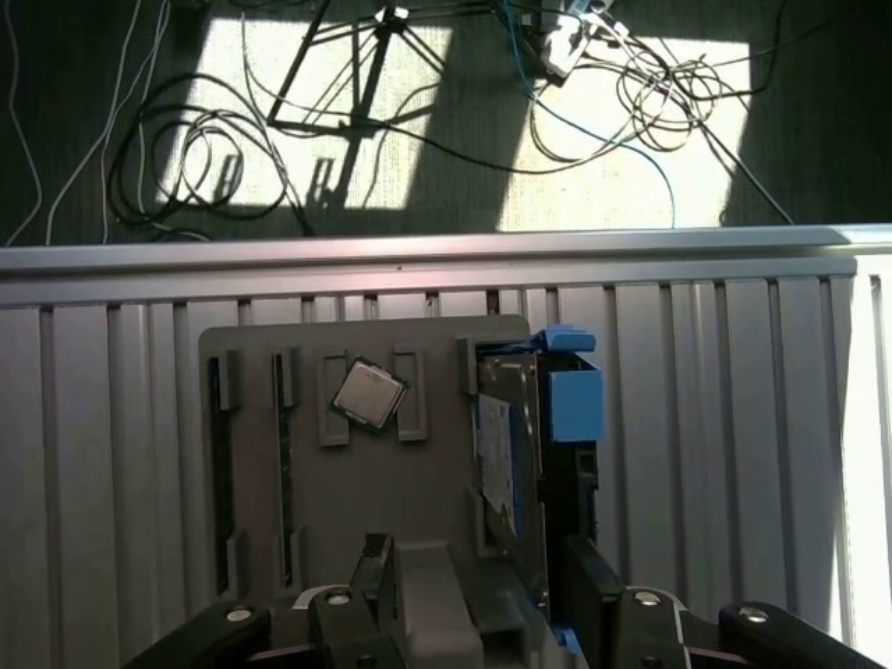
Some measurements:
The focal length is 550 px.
grip width for the processor chip near (370, 396) = 35mm
distance from camera to the processor chip near (370, 396) = 334mm
